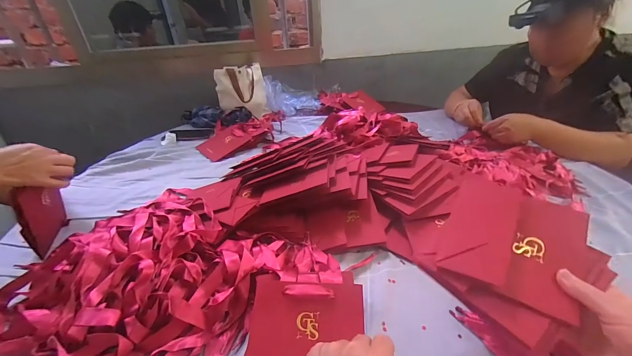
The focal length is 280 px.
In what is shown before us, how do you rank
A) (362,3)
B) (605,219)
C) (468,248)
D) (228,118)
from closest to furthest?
(468,248) → (605,219) → (228,118) → (362,3)

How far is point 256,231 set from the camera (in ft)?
1.848

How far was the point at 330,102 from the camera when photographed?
1236mm

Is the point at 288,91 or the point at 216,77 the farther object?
the point at 288,91

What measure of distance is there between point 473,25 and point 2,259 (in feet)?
5.940

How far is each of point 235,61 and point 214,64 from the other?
0.452m

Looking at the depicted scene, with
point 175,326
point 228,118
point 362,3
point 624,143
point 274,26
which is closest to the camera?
point 175,326

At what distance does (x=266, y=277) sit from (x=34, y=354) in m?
0.311

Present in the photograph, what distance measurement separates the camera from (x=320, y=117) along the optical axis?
1157mm

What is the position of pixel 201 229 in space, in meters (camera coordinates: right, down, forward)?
(-0.214, 0.096, 0.534)

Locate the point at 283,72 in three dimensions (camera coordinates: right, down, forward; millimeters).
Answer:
(-153, -505, 1361)

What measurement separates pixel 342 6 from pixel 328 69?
0.263m

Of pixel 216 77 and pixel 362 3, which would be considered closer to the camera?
pixel 216 77

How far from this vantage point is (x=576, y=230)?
33.2 centimetres

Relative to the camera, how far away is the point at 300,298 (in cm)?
36.8

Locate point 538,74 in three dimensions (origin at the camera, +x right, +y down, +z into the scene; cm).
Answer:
(73.1, -34.1, 93.8)

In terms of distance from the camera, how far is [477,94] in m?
1.096

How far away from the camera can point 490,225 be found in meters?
0.345

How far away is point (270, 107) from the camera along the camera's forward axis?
1172 millimetres

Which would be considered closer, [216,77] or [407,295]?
[407,295]

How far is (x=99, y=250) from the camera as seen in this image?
42.8 cm

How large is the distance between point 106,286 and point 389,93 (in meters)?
1.424
